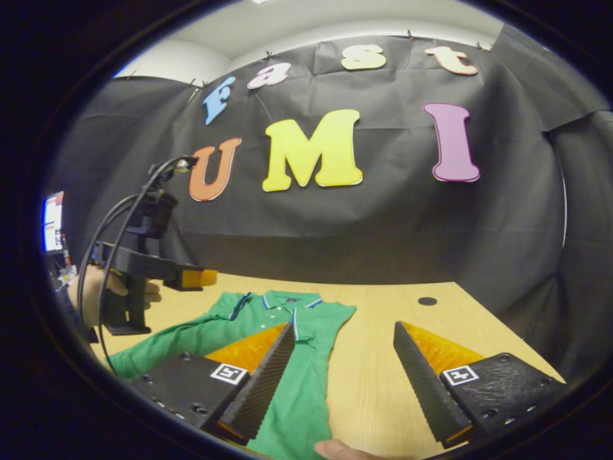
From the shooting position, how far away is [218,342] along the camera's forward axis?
1.079 ft

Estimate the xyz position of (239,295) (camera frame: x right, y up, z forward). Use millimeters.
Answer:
(-210, -216, 561)

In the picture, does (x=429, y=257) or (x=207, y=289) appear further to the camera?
(x=207, y=289)

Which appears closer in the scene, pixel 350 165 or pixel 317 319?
pixel 317 319

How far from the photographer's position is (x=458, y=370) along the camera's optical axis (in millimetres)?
48

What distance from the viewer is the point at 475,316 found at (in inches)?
12.02

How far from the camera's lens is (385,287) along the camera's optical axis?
0.579 metres

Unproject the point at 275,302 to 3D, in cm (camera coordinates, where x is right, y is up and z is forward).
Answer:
(-9.0, -21.6, 51.1)

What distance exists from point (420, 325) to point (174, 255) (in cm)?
107.7

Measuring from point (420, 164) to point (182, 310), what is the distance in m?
0.821

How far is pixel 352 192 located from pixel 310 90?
53.1cm

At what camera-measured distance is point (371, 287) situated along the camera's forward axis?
1.958 ft

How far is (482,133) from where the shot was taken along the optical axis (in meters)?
0.382

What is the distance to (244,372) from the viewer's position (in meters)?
0.069

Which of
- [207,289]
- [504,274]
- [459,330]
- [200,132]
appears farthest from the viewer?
[200,132]

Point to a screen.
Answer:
[52, 222]

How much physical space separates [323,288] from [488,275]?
54.1cm

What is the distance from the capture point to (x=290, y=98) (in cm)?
66.6
